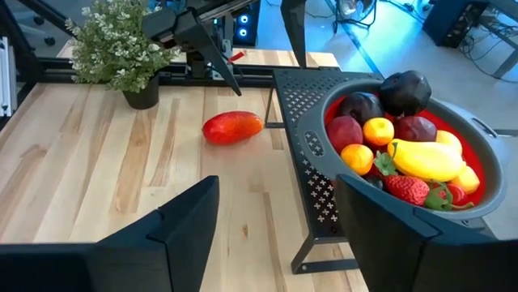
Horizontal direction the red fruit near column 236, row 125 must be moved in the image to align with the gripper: right.
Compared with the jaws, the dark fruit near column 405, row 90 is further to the right in the image.
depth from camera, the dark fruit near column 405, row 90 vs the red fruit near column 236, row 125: closer
